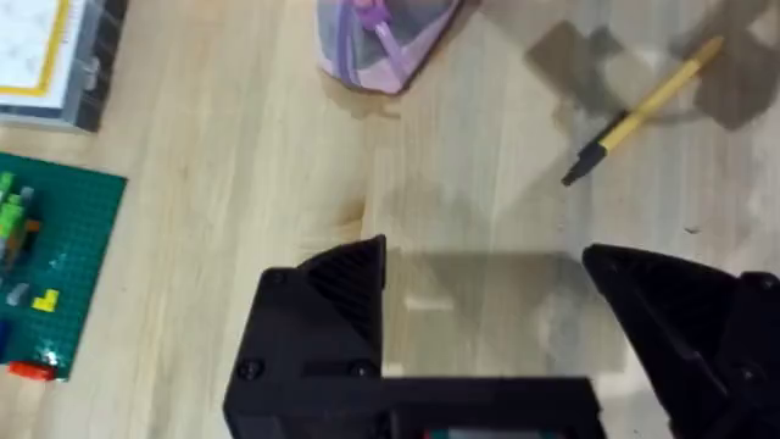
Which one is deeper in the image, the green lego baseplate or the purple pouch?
The green lego baseplate sits farther back.
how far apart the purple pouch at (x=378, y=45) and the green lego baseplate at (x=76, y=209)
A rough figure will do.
Just about 27 centimeters.
